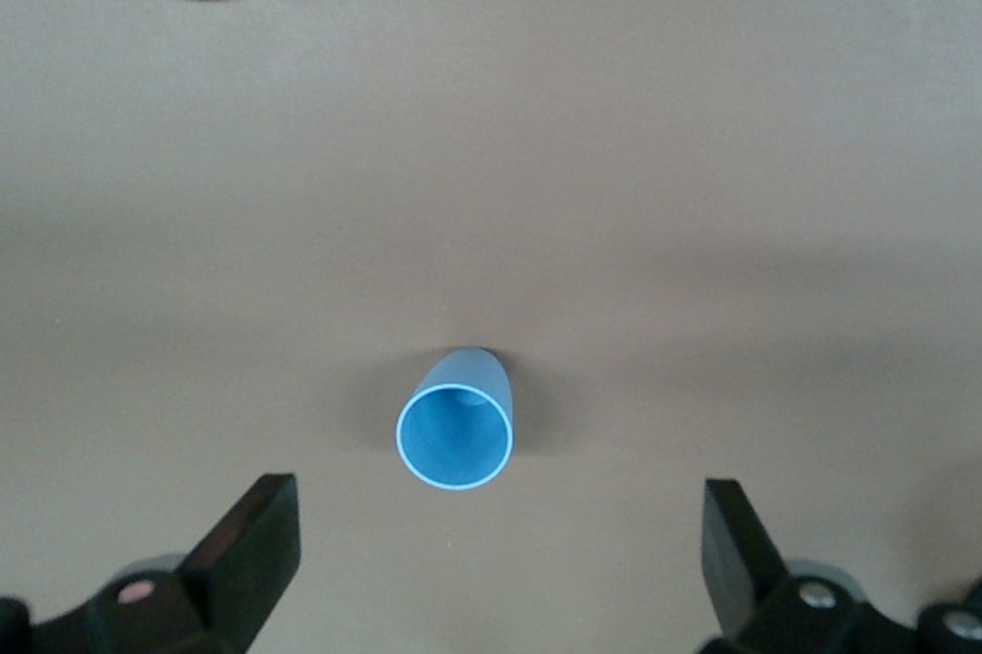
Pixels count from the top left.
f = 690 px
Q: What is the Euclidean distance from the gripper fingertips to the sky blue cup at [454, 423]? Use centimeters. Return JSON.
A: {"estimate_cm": 39.3}
